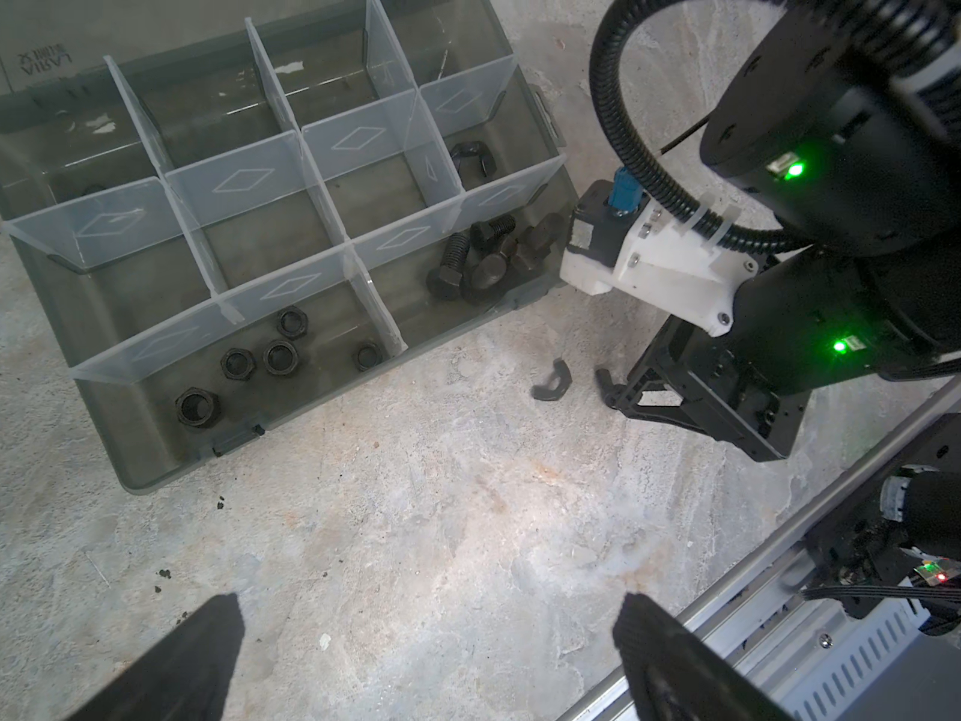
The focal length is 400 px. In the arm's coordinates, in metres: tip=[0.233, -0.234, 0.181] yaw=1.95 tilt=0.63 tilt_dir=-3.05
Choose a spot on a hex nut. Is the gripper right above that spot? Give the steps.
Hex nut: pixel (199, 404)
Spot straight below the gripper: (380, 496)
Offset right in the image ≈ -0.110 m
Offset up in the image ≈ 0.056 m
Image right, in the arm's axes = (cos(yaw), sin(yaw)) = (cos(1.95), sin(1.95)) = (-0.370, 0.929)
Image up, in the arm's axes = (-sin(yaw), cos(yaw)) = (-0.929, -0.370)
Move = offset right × image right + offset up × image up = -0.110 × (-0.370, 0.929) + 0.056 × (-0.929, -0.370) = (-0.011, -0.123) m
New position = tip + move = (0.233, -0.234) + (-0.011, -0.123) = (0.222, -0.357) m
Length of the move = √((-0.011)² + (-0.123)²) = 0.123 m
Lined up (within 0.02 m)? 0.123 ≥ 0.02, so no
